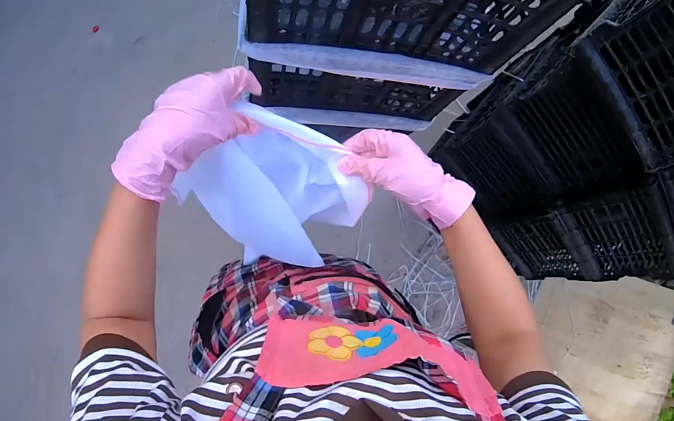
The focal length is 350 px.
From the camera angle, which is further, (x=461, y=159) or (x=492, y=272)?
(x=461, y=159)

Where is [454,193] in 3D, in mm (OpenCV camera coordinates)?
(120, -16, 343)

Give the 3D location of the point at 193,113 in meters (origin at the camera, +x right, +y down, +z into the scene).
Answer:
(-0.119, -0.079, 0.264)

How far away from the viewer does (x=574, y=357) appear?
1206 mm

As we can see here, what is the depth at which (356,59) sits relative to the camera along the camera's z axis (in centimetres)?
57.6

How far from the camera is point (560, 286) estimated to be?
1434 mm

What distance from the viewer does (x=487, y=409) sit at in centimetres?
21.2

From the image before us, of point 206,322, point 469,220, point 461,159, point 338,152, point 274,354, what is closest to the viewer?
point 274,354

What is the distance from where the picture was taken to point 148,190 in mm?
255

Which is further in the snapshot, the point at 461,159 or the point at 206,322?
the point at 461,159

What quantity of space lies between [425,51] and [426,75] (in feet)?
0.21

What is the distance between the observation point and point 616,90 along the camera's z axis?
0.45 m

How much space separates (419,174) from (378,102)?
0.49 metres

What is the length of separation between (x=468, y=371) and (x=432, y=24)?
19.28 inches

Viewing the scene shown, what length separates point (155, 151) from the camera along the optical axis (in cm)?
24.8

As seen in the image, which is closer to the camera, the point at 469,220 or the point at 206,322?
the point at 469,220

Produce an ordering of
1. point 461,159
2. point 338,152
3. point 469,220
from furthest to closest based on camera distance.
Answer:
point 461,159 → point 338,152 → point 469,220

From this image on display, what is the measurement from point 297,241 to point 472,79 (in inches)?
19.02

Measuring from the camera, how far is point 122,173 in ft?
0.80

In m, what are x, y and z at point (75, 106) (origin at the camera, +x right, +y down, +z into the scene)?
(-1.109, -0.422, 1.116)

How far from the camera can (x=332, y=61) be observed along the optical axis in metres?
0.58

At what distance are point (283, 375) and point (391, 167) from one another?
230 mm

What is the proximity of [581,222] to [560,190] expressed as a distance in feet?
0.35
